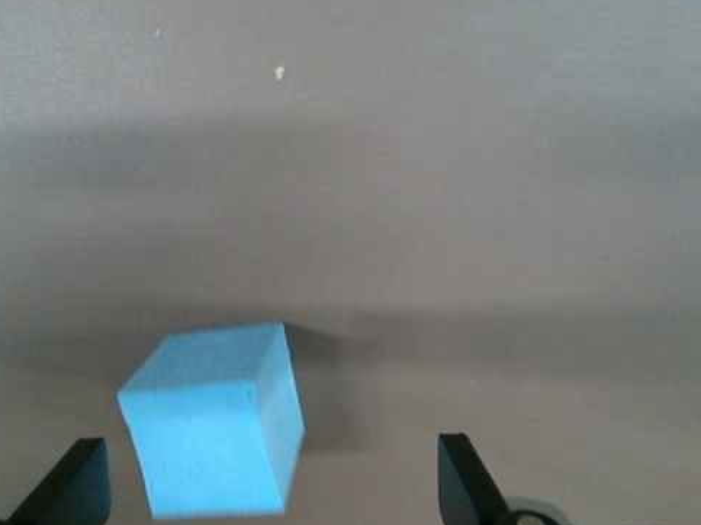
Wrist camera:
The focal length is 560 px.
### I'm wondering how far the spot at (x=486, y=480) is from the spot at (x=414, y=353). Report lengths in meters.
0.144 m

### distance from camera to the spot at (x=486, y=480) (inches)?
5.0 in

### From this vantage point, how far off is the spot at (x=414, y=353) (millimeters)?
270 mm

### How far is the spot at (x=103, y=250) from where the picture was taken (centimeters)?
26.7 cm

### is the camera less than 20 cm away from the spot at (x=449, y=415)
no

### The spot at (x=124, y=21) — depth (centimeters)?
23.5 cm

